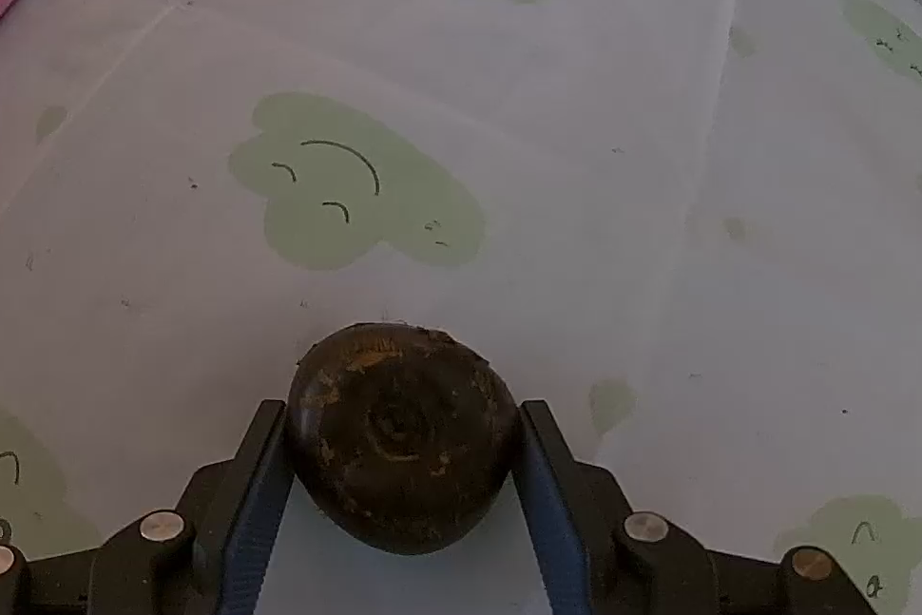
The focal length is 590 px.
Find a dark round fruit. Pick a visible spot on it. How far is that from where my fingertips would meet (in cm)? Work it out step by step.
Where the fingertips would meet: pixel (408, 420), depth ~ 12.9 cm
Dark round fruit: pixel (401, 425), depth ~ 10.3 cm
Ahead = object depth - fingertip depth = 10.3 - 12.9 = -2.6 cm
Right of the fingertips ~ -0.1 cm
Down from the fingertips ~ -0.7 cm
Total distance = sqrt(ahead**2 + right**2 + down**2) = sqrt((-2.6)**2 + (-0.1)**2 + (-0.7)**2) = 2.7 cm
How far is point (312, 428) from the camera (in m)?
0.103
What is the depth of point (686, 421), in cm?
12.6
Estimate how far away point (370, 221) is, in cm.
14.3
